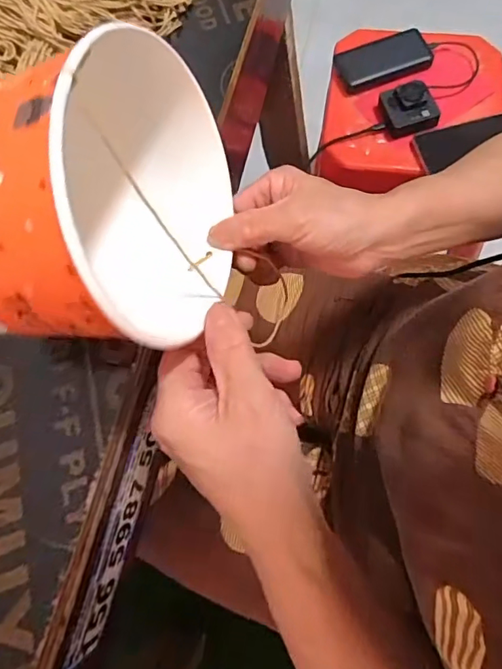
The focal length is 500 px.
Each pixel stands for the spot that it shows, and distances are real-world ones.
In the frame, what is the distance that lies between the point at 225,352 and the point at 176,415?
0.124 ft

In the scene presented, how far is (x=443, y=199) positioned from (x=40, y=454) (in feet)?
0.99

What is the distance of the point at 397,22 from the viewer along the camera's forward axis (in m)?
1.66

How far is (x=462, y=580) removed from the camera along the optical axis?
257mm

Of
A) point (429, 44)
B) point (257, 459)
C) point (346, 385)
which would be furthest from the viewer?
point (429, 44)

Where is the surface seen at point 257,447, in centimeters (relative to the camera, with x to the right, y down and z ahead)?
(0.7, 4.7, 26.7)

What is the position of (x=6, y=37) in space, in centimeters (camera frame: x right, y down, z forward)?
(-19.1, -23.5, 36.3)

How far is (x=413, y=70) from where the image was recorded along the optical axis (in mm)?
701

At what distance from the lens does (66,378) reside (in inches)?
13.88

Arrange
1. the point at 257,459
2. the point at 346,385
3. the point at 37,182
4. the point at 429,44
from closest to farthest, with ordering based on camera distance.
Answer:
the point at 37,182
the point at 257,459
the point at 346,385
the point at 429,44

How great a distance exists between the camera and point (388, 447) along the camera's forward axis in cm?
35.3

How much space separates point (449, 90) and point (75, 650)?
76.3 centimetres

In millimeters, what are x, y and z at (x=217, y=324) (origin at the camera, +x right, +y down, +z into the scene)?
(-15, -12, 286)

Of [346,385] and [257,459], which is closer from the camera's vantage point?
[257,459]

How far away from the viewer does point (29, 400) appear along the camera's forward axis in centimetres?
35.3

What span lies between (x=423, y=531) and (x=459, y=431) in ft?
0.18

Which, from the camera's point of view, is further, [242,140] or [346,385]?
[242,140]

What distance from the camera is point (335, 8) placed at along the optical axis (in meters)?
1.64

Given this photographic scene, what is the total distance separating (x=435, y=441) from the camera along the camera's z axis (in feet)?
1.01

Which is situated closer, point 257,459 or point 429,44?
point 257,459

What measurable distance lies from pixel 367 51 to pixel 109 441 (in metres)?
0.70

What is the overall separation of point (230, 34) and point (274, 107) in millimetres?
417

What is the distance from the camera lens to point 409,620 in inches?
14.13
